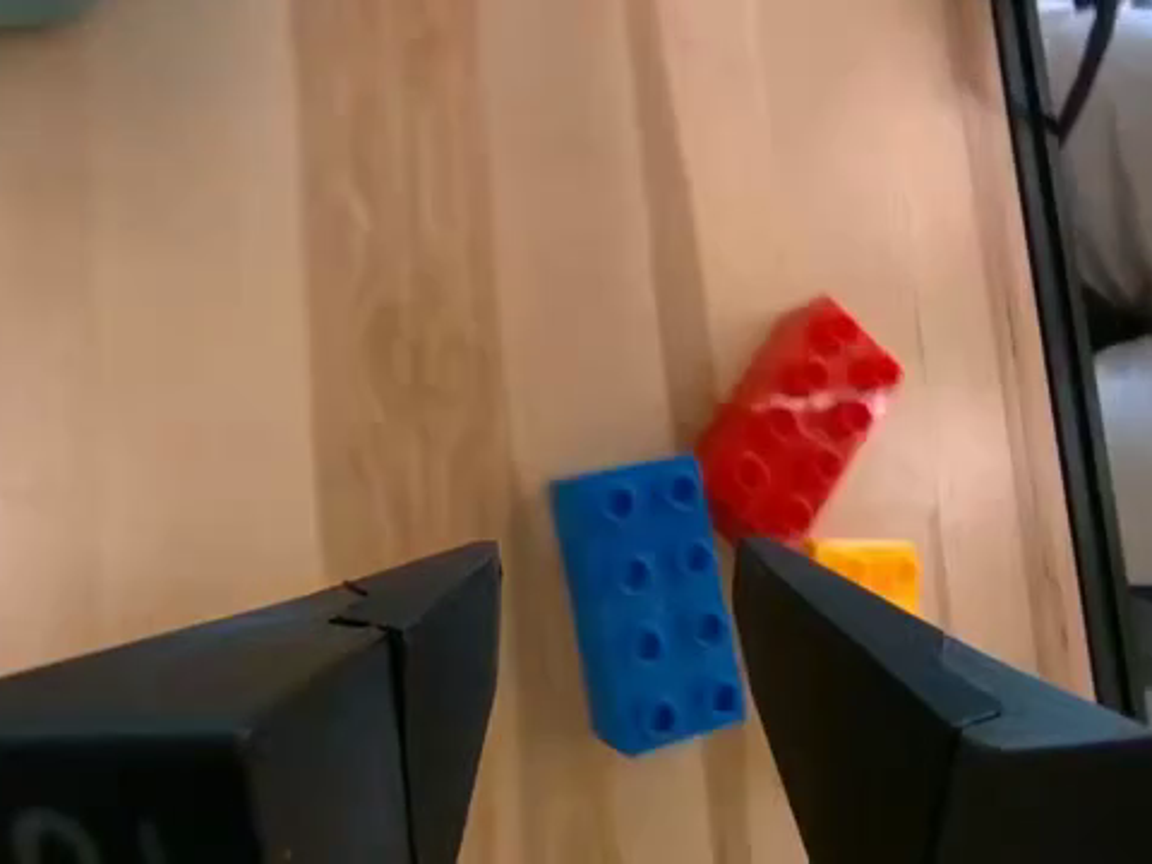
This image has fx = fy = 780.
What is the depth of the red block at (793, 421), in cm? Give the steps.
Actual size ~ 6.7 cm
Opposite edges: (724, 533), (856, 321)
Size in the image = sqrt((856 - 724)**2 + (533 - 321)**2) = 250 px
Depth = focal length * actual size / size in the image = 780 * 6.7 / 250 = 20.9 cm
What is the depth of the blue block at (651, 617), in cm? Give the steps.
Actual size ~ 6.0 cm
Opposite edges: (623, 469), (675, 741)
Size in the image = sqrt((675 - 623)**2 + (741 - 469)**2) = 277 px
Depth = focal length * actual size / size in the image = 780 * 6.0 / 277 = 16.9 cm
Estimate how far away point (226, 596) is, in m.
0.16
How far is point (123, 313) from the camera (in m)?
0.16
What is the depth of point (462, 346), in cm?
18.8
